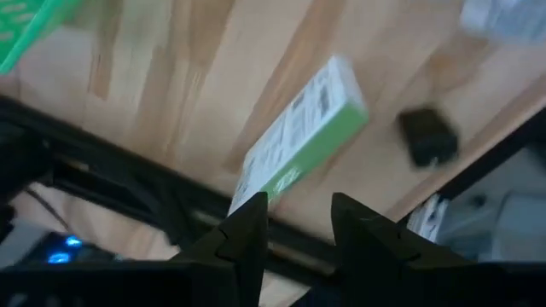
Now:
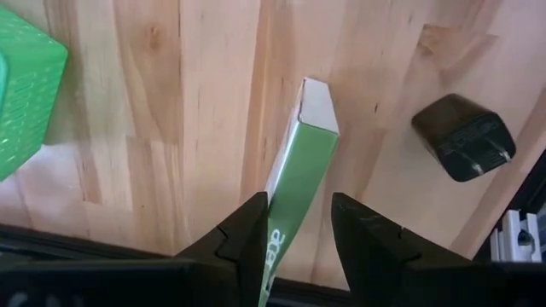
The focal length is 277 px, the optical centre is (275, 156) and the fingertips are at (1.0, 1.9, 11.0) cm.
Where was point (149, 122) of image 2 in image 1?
[184, 38]
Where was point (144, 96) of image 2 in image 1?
[187, 15]
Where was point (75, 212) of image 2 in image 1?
[74, 99]
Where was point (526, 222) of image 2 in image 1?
[440, 205]
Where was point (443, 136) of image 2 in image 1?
[421, 133]
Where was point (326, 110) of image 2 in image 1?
[356, 93]
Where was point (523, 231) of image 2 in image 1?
[435, 211]
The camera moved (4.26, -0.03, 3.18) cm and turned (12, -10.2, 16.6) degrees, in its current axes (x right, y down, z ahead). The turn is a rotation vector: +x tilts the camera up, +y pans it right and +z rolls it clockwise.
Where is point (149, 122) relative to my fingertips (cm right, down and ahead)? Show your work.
In image 1: (184, 38)
Lens distortion: small
Corrected for the turn = (184, 38) rotated by (-12, 10.2, -16.6) degrees = (220, 126)
Parallax in x = 220 - 149 = 71 px
Pixels from centre = 220 - 275 = -55 px
Depth = (focal length * move right - pixels from centre * move ahead) / parallax = (277 * 4.26 - (-55) * 3.18) / 71 = (1180.02 - (-174.9)) / 71 = 1354.92 / 71 = 19.1 cm
Right of the camera = (x - centre x) * depth / focal length = (149 - 275) * 19.1 / 277 = -8.7 cm
Down from the camera = (y - centre y) * depth / focal length = (122 - 156) * 19.1 / 277 = -2.3 cm
From the fingertips = (right, down, depth) - fingertips = (-8.7, -2.3, 19.1) - (1.0, 1.9, 11.0) = (-9.7, -4.2, 8.1) cm
Would the fingertips close on that exact spot? no
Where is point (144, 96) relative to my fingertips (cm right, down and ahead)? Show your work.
In image 1: (187, 15)
Lens distortion: small
Corrected for the turn = (187, 15) rotated by (-12, 10.2, -16.6) degrees = (218, 106)
Parallax in x = 218 - 144 = 74 px
Pixels from centre = 218 - 275 = -57 px
Depth = (focal length * move right - pixels from centre * move ahead) / parallax = (277 * 4.26 - (-57) * 3.18) / 74 = (1180.02 - (-181.26)) / 74 = 1361.28 / 74 = 18.4 cm
Right of the camera = (x - centre x) * depth / focal length = (144 - 275) * 18.4 / 277 = -8.7 cm
Down from the camera = (y - centre y) * depth / focal length = (96 - 156) * 18.4 / 277 = -4.0 cm
From the fingertips = (right, down, depth) - fingertips = (-8.7, -4.0, 18.4) - (1.0, 1.9, 11.0) = (-9.7, -5.9, 7.4) cm
Would the fingertips close on that exact spot? no
